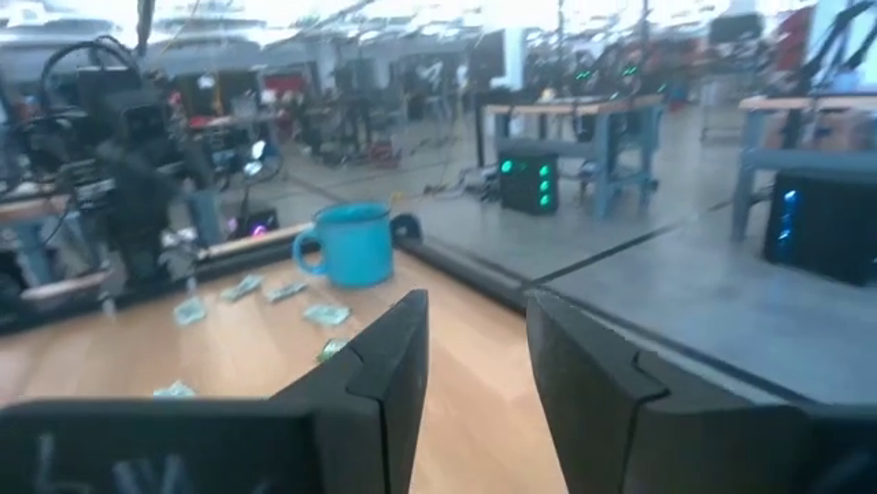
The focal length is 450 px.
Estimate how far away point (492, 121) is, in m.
4.188
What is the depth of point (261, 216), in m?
2.792
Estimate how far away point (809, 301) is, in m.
2.087
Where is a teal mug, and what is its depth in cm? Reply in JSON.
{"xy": [348, 246], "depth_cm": 60.3}
